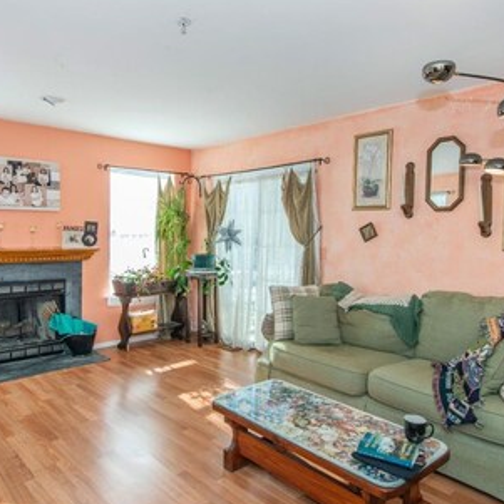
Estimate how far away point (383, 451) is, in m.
1.931
